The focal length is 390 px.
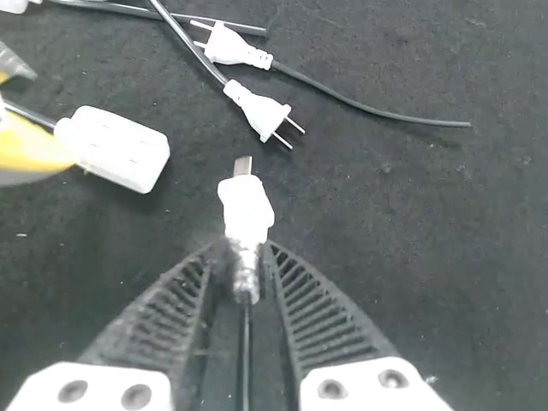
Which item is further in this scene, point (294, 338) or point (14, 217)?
point (14, 217)

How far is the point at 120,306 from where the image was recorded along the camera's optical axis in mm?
198

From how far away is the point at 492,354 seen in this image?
0.219 metres

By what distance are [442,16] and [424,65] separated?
0.137ft

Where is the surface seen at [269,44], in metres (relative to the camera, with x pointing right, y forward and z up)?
(0.000, 0.241, 0.096)

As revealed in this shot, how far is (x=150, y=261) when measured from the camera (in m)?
0.204

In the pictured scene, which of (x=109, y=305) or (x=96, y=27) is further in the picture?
(x=96, y=27)

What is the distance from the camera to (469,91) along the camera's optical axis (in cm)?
25.5

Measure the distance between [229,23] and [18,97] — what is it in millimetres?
126

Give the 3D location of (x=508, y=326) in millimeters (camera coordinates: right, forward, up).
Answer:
(137, 224, -73)

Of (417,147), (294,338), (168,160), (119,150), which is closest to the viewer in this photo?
(294,338)

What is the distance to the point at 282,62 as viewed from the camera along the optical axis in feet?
0.788

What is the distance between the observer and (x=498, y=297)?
0.744 feet

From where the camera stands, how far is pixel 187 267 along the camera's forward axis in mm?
113

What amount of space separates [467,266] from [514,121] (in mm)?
104

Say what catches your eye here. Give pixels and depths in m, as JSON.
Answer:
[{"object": "loose plug", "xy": [260, 110], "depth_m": 0.220}]

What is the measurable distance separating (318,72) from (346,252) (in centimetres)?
11.2

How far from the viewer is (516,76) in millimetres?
263
